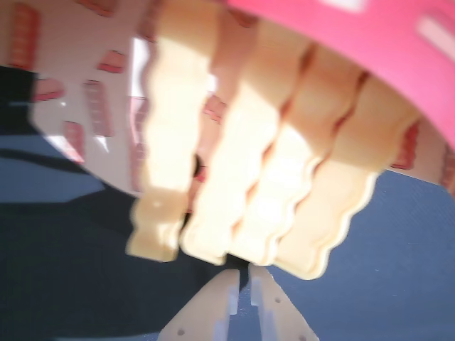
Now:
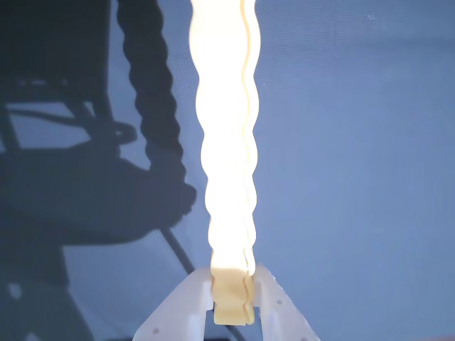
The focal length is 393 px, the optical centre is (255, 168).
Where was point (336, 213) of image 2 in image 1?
out of view
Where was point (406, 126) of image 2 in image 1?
out of view
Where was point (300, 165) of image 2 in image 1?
out of view
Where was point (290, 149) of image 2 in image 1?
out of view
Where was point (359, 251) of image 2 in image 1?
out of view
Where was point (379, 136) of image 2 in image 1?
out of view
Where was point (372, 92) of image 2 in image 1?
out of view
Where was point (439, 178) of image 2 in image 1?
out of view
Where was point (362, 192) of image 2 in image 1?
out of view
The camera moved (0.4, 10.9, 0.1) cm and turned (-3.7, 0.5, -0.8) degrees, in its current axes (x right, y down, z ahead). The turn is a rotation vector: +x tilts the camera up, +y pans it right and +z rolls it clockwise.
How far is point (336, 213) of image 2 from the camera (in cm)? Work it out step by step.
Same point in image 1: out of view, so can't triangulate
Depth by eye: about 17.7 cm
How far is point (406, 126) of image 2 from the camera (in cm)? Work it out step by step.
Same point in image 1: out of view, so can't triangulate
Depth by eye: about 16.4 cm
